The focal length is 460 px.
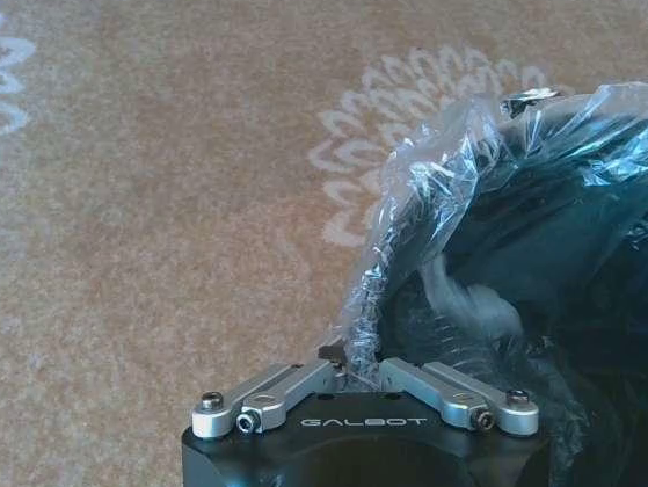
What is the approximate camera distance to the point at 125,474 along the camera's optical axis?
36.5 centimetres

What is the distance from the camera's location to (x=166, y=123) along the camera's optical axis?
50.7 cm

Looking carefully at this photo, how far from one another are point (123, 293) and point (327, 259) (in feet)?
0.655

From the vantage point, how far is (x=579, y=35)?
708mm

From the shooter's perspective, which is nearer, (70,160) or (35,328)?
(35,328)

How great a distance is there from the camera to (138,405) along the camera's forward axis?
0.388m

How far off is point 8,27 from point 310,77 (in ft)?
1.141

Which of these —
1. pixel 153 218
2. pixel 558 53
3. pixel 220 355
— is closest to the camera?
pixel 220 355

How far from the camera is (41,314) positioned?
40.3cm

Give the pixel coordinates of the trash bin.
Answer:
(555, 311)

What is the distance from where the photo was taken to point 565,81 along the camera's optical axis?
0.659m

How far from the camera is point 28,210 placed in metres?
0.439

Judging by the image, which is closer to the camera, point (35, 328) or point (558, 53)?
point (35, 328)

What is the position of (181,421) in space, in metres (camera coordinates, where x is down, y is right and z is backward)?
(0.153, -0.122, -0.389)

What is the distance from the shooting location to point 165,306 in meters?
0.426

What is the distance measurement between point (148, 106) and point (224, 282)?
0.740 feet

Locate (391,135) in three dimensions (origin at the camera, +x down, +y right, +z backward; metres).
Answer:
(-0.132, 0.082, -0.560)

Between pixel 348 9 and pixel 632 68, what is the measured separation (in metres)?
0.448
